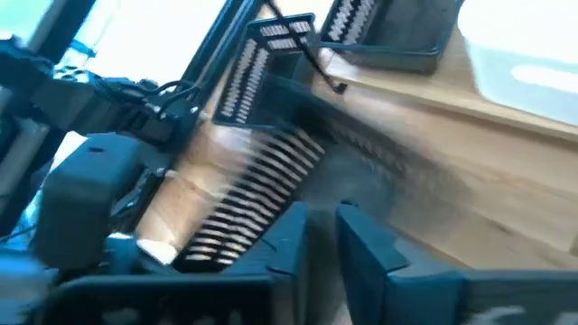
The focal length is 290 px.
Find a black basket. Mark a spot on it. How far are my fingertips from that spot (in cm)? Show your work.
Where the fingertips would meet: pixel (323, 213), depth ≈ 10.9 cm
Black basket: pixel (386, 34), depth ≈ 33.9 cm
Ahead = object depth − fingertip depth = 33.9 − 10.9 = 23.0 cm
Right of the fingertips ≈ 9.6 cm
Down from the fingertips ≈ -16.8 cm
Distance = √(ahead² + right² + down²) = √(23.0² + 9.6² + (-16.8)²) = 30.1 cm
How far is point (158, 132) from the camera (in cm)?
45.2
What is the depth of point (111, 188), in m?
0.11
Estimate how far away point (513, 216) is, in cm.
24.4
